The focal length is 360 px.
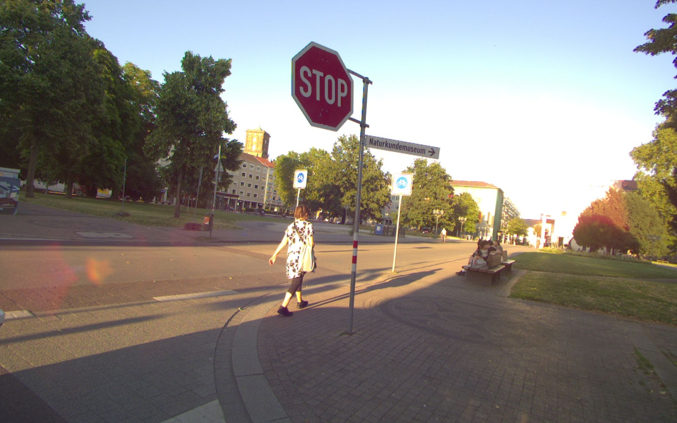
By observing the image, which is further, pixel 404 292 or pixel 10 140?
pixel 10 140

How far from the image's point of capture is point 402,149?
4735 millimetres

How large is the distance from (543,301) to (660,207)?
96.2 metres

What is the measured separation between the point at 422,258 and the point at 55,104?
24728 mm

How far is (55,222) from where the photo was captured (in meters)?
13.7

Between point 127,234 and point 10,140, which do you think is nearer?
point 127,234

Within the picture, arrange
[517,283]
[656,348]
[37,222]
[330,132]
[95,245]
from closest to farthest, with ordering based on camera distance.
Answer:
[330,132] → [656,348] → [95,245] → [517,283] → [37,222]

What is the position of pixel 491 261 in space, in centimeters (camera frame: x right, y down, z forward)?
(428, 135, 1002)

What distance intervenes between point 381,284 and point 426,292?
51.6 inches

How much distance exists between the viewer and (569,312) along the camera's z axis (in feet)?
24.1

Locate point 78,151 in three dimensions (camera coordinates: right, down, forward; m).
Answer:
(-18.37, -4.11, 26.02)

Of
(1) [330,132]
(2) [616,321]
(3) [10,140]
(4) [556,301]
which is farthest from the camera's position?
(3) [10,140]

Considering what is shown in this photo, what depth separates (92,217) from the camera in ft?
58.6

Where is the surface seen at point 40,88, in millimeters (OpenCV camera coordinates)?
(-17576, -6971, 21781)

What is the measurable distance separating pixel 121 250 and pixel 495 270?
10.00 meters

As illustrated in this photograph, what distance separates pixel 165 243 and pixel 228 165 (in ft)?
29.5

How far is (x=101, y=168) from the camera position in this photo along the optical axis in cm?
3324

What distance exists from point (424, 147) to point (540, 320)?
14.1 feet

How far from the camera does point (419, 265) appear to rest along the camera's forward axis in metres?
14.3

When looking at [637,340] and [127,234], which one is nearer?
[637,340]

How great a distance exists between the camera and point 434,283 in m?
9.81

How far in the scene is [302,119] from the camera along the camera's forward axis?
4.04m

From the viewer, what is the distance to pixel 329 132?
4310mm
